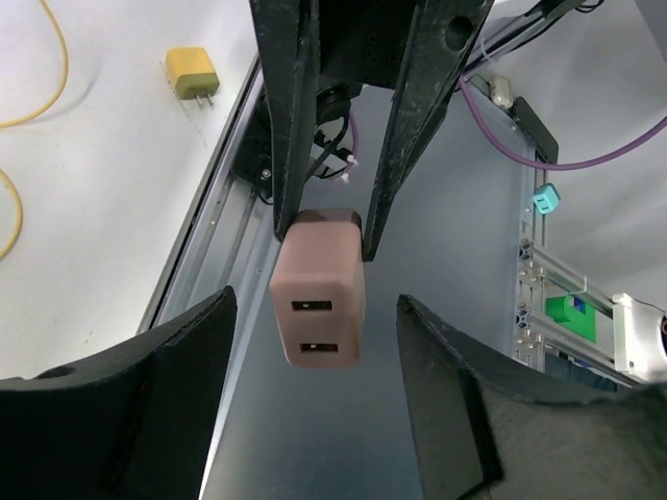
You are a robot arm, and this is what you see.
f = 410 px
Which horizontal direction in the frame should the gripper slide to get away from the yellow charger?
Right.
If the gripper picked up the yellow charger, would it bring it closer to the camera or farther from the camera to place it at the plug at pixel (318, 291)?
Closer.
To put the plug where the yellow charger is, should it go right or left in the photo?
Left.
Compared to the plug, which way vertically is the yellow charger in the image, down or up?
Up.
